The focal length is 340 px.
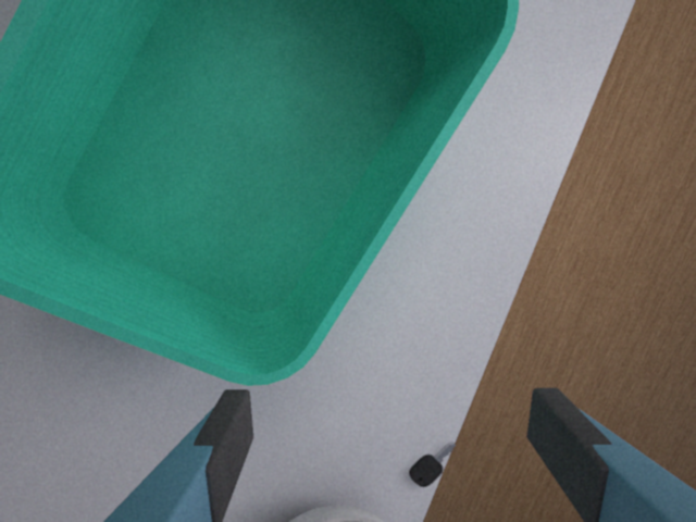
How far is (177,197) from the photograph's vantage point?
0.183 meters

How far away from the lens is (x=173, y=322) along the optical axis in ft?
0.490

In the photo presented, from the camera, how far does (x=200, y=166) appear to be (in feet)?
0.599

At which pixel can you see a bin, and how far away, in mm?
[223, 161], 185 mm

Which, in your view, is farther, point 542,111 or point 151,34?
point 542,111

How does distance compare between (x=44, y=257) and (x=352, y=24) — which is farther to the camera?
(x=352, y=24)

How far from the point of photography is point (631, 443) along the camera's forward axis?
1439mm

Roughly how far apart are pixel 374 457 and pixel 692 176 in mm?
1523

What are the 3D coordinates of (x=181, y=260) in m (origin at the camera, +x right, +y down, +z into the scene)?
(-0.093, 0.000, 0.191)

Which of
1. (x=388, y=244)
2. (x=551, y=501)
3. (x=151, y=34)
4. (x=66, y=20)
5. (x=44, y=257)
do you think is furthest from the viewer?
(x=551, y=501)

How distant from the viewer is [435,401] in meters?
0.266

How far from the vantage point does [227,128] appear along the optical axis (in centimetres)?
18.1

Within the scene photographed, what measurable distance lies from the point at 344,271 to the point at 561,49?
211 millimetres

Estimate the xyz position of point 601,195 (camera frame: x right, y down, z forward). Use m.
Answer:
(0.802, -0.208, 1.086)

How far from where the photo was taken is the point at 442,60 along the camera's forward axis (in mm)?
181

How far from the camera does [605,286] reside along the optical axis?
1.185 m

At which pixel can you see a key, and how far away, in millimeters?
[430, 467], 276 millimeters

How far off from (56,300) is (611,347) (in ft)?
5.252

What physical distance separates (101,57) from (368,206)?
0.127 metres
